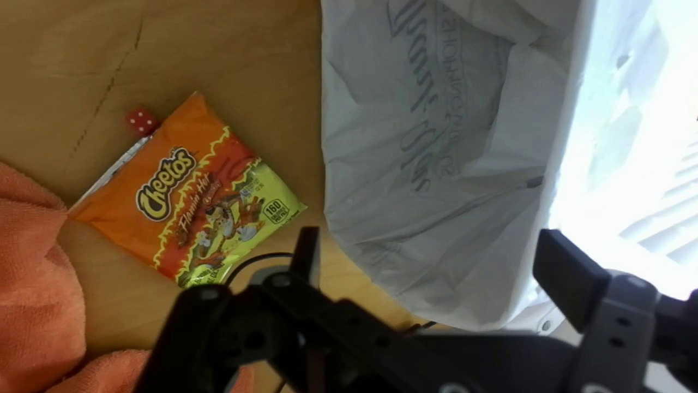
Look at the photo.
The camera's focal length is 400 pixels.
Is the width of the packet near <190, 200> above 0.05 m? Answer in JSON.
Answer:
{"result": true}
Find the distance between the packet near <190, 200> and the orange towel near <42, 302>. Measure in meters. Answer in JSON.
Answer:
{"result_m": 0.109}
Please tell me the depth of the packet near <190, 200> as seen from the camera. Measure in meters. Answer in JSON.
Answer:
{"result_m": 0.300}
